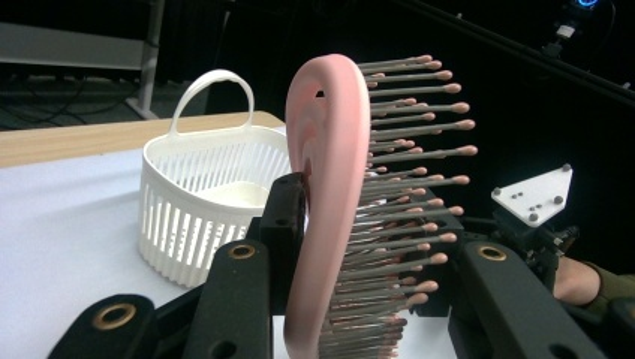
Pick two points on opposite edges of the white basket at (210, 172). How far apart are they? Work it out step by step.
Physical span ≈ 16.5 cm
Edges: (143, 258), (252, 115)
Span in the image = √((252 - 143)² + (258 - 115)²) = 180 px
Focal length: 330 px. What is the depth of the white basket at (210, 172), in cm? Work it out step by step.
Distance from the camera = focal length · physical span / span in the image = 330 · 16.5 / 180 = 30.2 cm
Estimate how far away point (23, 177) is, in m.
0.302
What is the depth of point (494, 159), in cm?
123.0
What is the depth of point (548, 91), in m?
1.093
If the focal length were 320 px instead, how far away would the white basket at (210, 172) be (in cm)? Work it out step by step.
Distance from the camera = focal length · physical span / span in the image = 320 · 16.5 / 180 = 29.3 cm
